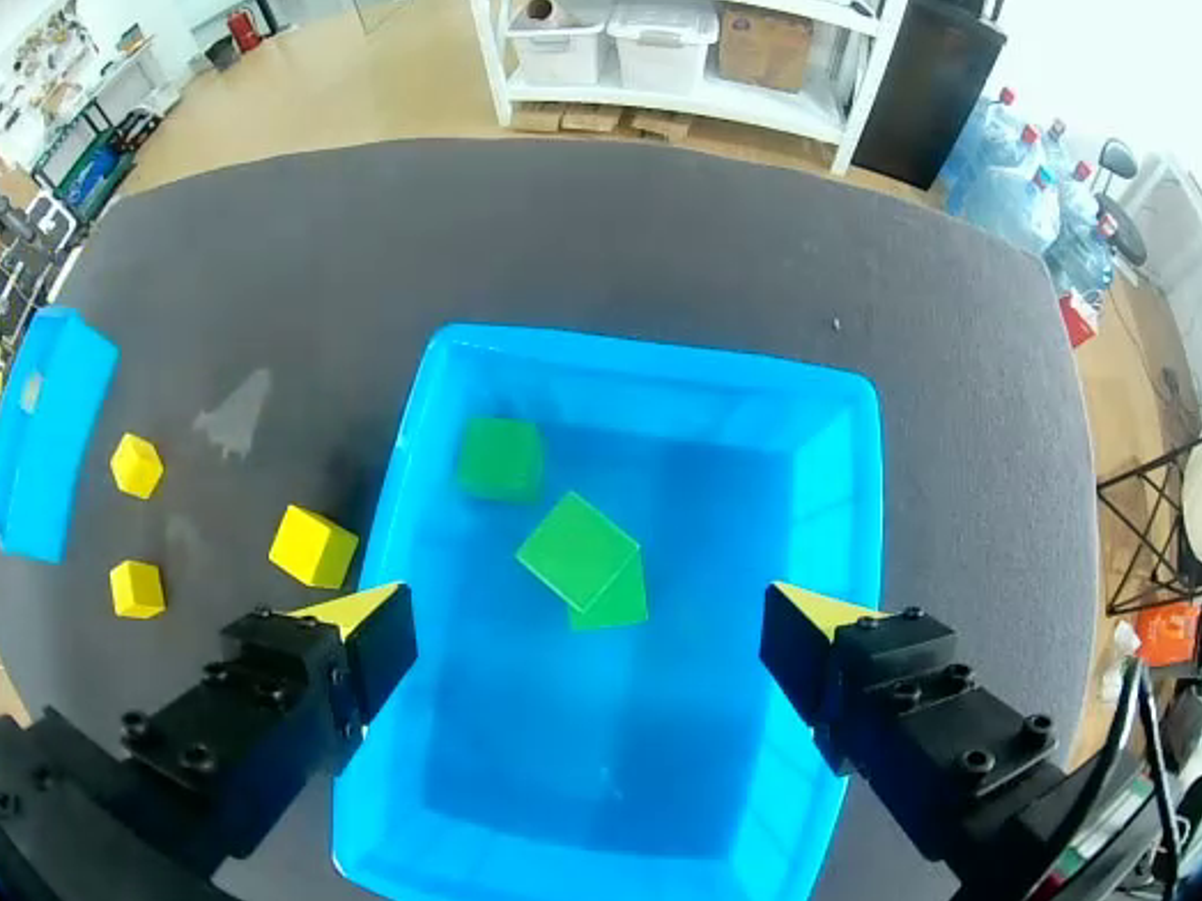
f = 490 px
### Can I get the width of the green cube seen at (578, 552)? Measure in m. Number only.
0.028

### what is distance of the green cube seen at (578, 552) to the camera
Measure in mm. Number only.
149

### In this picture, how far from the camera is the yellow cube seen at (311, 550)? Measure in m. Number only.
0.188

